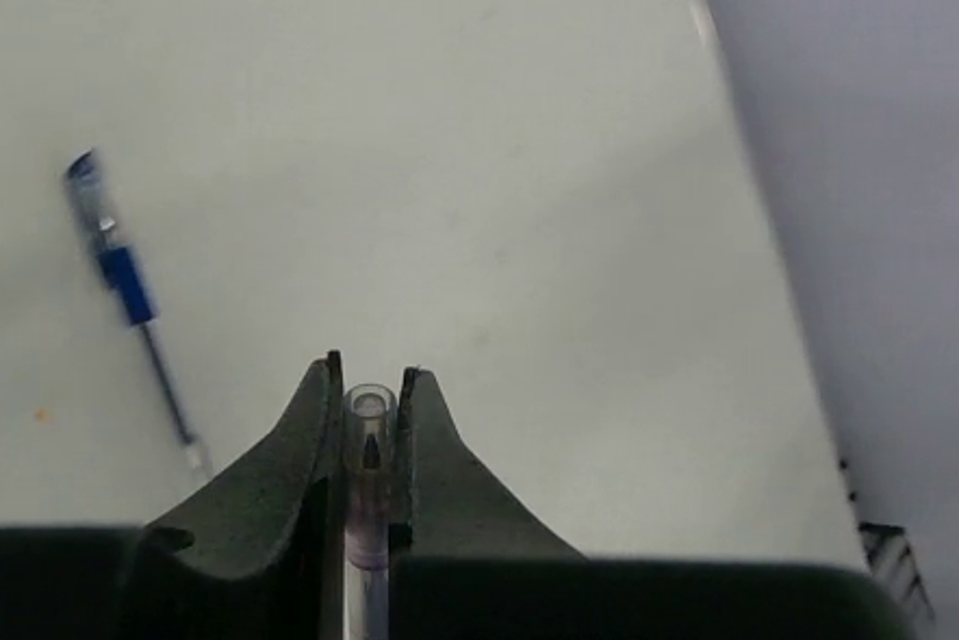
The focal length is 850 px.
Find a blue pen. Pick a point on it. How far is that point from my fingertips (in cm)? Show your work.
Where the fingertips would meet: pixel (384, 384), depth ≈ 14.9 cm
Blue pen: pixel (113, 257), depth ≈ 31.2 cm
Forward = object depth - fingertip depth = 31.2 - 14.9 = 16.3 cm
Right of the fingertips ≈ -10.6 cm
Down from the fingertips ≈ -2.7 cm
Total distance = √(forward² + right² + down²) = √(16.3² + (-10.6)² + (-2.7)²) = 19.6 cm
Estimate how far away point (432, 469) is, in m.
0.10
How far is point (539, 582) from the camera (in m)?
0.03
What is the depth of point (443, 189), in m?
0.42
